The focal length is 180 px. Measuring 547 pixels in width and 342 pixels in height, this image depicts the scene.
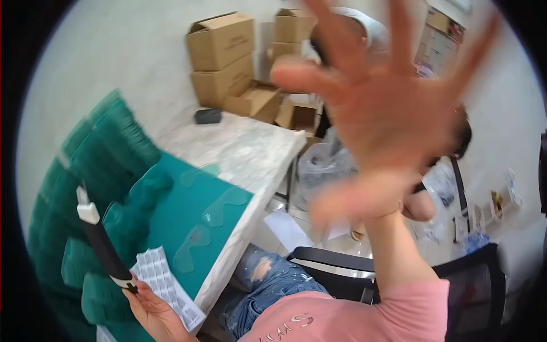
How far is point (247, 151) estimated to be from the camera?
2.073 ft

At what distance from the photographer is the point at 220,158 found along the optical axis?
61.3 centimetres

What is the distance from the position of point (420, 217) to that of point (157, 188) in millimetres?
1406

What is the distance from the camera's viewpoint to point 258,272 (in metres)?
0.483

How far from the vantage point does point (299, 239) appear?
119.3 cm

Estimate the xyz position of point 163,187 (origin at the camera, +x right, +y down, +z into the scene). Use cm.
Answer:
(-42.2, 4.9, 50.7)

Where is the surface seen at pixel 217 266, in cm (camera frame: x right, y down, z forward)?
(-17.7, 24.8, 39.3)

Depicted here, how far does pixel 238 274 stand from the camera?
0.498 metres

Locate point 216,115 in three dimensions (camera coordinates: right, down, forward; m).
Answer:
(-0.310, -0.262, 0.725)

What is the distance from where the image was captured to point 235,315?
425 mm

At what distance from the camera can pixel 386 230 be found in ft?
0.732

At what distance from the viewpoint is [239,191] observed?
56.1 centimetres

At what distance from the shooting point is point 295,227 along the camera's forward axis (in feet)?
4.222
